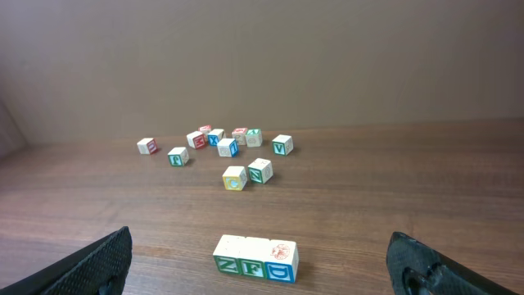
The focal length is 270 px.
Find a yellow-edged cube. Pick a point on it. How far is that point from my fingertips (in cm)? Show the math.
Where the fingertips would meet: pixel (258, 244), depth ≈ 9.5 cm
Yellow-edged cube: pixel (235, 178), depth ≈ 43.8 cm
Ahead = object depth − fingertip depth = 43.8 − 9.5 = 34.3 cm
Right of the fingertips ≈ -3.9 cm
Down from the fingertips ≈ 1.7 cm
Total distance = √(ahead² + right² + down²) = √(34.3² + (-3.9)² + 1.7²) = 34.6 cm
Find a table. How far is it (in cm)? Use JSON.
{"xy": [393, 188], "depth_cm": 38.4}
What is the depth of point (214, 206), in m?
0.420
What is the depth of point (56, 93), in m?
0.779
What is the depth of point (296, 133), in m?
0.607
